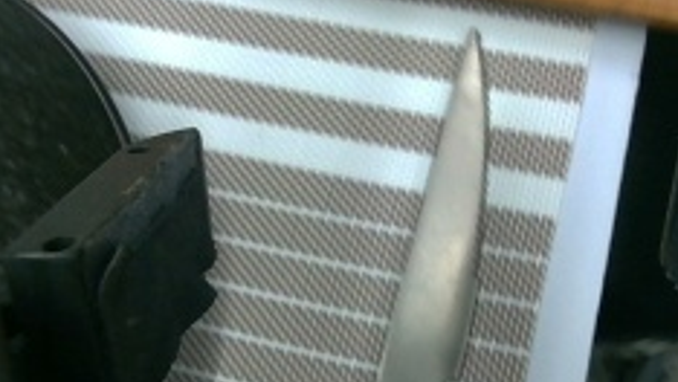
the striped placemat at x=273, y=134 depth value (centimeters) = 19
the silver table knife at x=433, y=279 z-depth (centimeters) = 17
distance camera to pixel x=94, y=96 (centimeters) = 18
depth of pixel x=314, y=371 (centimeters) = 18
